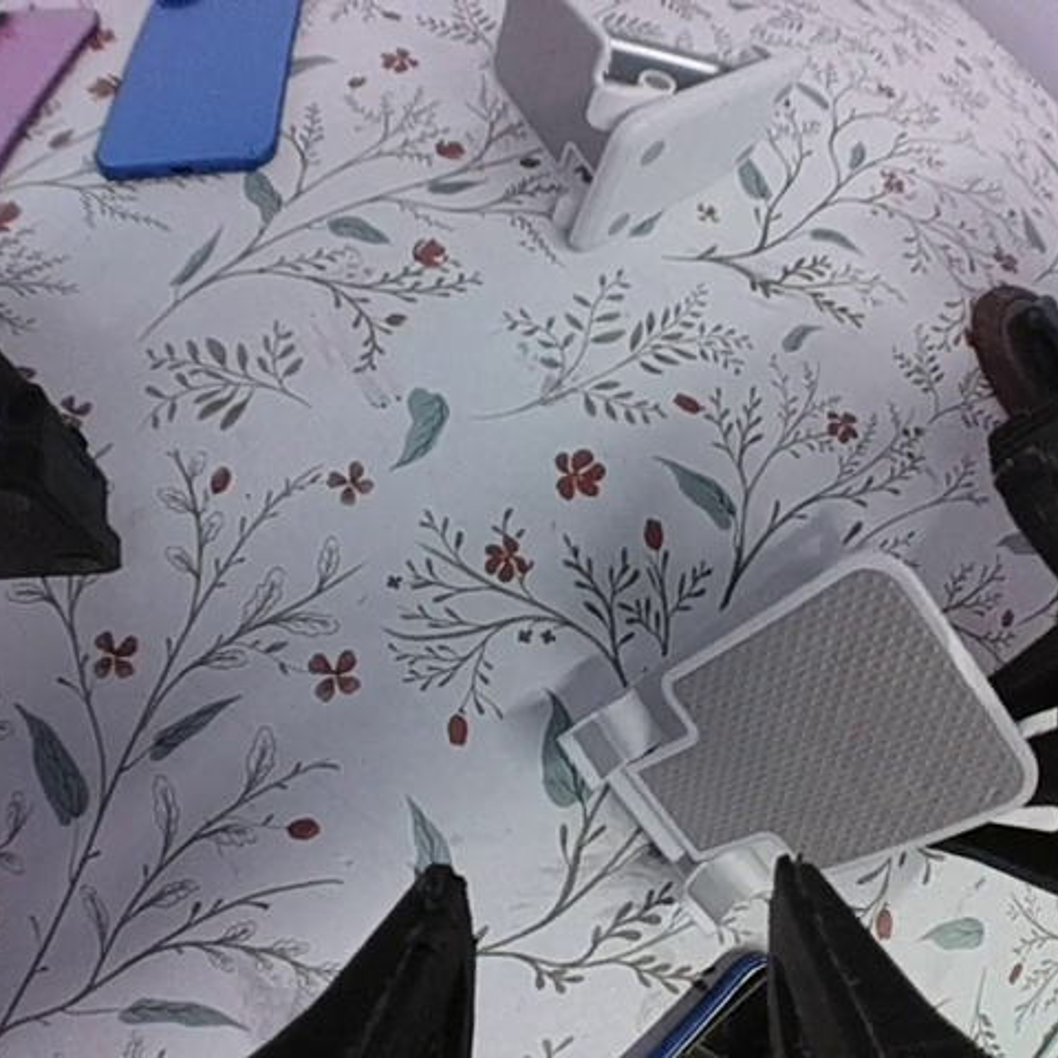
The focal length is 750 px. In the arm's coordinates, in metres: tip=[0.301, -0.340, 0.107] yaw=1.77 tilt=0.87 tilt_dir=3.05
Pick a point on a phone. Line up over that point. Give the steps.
Phone: pixel (197, 109)
Spot straight below the gripper: (497, 850)
Gap right in the picture ≈ -0.135 m
Gap up in the picture ≈ 0.240 m
Picture right, in the arm's axes = (cos(yaw), sin(yaw)) = (cos(1.77), sin(1.77)) = (-0.198, 0.980)
Picture up, in the arm's axes = (-sin(yaw), cos(yaw)) = (-0.980, -0.198)
Move = gap right · picture right + gap up · picture up = -0.135 · (-0.198, 0.980) + 0.240 · (-0.980, -0.198) = (-0.208, -0.180) m
Goal = tip + move = (0.301, -0.340) + (-0.208, -0.180) = (0.093, -0.520) m
Length of the move = √((-0.208)² + (-0.180)²) = 0.275 m
Lined up already (within 0.02 m)? 0.275 ≥ 0.02, so no
